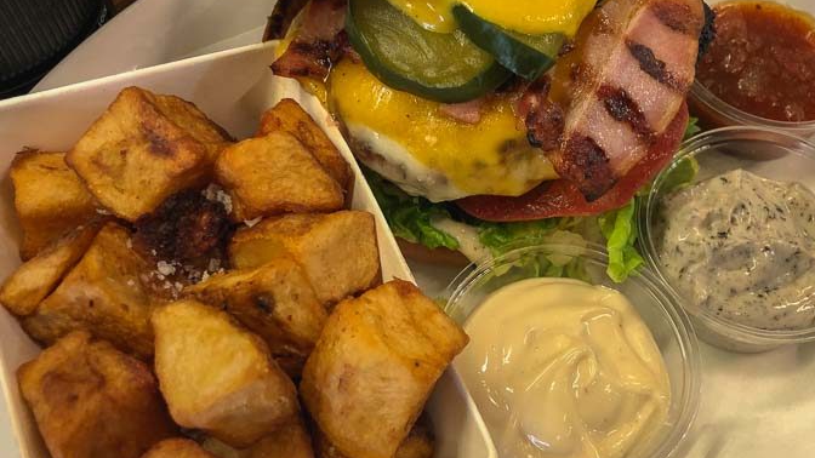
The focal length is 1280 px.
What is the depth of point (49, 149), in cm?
30.5
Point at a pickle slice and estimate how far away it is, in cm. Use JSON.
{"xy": [419, 53], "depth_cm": 30.7}
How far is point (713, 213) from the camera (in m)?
0.341
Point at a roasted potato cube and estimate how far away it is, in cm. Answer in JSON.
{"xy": [377, 370], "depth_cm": 26.5}
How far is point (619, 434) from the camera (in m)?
0.316
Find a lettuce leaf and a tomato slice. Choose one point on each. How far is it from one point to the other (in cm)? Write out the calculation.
Lettuce leaf: at (536, 232), depth ≈ 34.7 cm
Tomato slice: at (571, 195), depth ≈ 33.6 cm
Gap across the image ≈ 1.3 cm
Depth gap = 34.7 - 33.6 = 1.1 cm
Straight-line distance = sqrt(gap across the image^2 + depth gap^2) = sqrt(1.3^2 + 1.1^2) = 1.7 cm
